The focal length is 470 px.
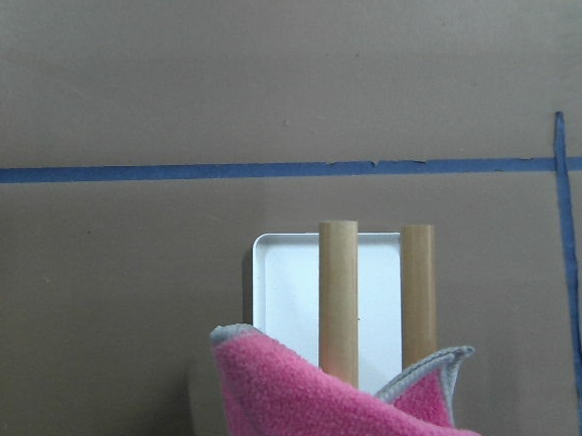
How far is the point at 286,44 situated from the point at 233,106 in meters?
0.059

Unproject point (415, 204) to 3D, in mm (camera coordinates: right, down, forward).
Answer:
(86, -9, 326)

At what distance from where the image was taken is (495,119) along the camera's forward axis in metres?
0.336

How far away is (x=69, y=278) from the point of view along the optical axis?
0.307 m

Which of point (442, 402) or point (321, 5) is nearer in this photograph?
point (442, 402)

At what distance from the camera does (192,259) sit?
1.027ft

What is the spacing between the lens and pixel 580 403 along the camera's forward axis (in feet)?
1.047

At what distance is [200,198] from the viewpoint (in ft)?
1.041

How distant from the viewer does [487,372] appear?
0.317 meters

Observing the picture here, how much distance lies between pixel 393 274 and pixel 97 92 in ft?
0.779

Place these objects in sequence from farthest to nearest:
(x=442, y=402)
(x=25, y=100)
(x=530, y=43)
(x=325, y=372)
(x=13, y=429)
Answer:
(x=530, y=43) → (x=25, y=100) → (x=13, y=429) → (x=442, y=402) → (x=325, y=372)

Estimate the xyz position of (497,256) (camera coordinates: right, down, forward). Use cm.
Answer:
(14.4, 2.7, 32.6)

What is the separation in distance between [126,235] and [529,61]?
31.1 cm

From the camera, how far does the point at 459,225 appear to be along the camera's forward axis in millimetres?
327

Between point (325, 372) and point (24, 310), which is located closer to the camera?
point (325, 372)

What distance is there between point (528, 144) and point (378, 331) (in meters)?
0.171

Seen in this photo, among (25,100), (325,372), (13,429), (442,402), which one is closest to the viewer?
(325,372)

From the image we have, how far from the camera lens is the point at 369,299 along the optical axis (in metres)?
0.316

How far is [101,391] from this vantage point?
0.986 ft

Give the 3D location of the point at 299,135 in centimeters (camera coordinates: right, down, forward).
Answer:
(0.6, -5.7, 32.6)

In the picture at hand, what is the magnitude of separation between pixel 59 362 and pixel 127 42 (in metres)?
0.220

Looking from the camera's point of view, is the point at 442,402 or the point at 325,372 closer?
the point at 325,372

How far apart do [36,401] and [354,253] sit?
0.801 ft
